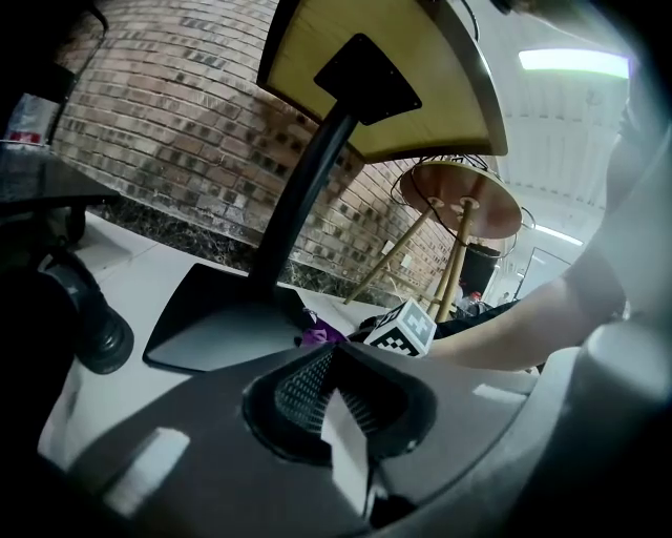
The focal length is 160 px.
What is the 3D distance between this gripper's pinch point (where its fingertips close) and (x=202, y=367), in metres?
0.258

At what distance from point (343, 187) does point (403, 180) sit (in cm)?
28.4

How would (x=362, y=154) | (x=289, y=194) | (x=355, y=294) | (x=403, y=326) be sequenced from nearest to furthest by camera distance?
(x=403, y=326) < (x=289, y=194) < (x=362, y=154) < (x=355, y=294)

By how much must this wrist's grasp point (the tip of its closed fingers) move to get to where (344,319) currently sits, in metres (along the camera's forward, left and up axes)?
(0.578, -0.036, -0.188)

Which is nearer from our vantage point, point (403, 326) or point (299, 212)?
point (403, 326)

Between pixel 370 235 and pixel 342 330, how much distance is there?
553 millimetres

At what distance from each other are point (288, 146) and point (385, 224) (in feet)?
2.187

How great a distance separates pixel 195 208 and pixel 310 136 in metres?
0.551

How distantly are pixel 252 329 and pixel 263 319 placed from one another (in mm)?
49

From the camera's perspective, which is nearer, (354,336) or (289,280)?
(354,336)

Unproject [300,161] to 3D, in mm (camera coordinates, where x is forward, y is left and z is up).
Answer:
(318, 78, 239)

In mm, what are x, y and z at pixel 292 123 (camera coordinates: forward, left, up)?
(507, 175, 587)

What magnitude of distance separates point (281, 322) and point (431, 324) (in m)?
0.355

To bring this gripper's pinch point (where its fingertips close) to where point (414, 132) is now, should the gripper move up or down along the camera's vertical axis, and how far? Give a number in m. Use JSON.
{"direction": "up", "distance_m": 0.461}

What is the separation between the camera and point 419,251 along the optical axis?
1176 millimetres

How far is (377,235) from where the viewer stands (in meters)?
0.921

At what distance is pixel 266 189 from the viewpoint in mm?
575

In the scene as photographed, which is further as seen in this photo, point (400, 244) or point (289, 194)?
point (400, 244)

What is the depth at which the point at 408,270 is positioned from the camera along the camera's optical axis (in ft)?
3.918

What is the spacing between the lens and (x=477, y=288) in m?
1.361

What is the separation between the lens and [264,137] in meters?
0.487

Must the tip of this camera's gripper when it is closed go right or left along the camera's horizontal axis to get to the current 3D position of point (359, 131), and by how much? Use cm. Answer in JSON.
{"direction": "right", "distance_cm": 8.5}

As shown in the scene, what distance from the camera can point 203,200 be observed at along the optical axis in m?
0.478

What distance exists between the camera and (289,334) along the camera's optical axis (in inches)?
14.89

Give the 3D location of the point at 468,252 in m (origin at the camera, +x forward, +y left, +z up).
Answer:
(1.498, -1.535, 0.156)

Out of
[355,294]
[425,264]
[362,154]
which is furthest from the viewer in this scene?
[425,264]

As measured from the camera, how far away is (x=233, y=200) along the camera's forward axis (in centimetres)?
53.3
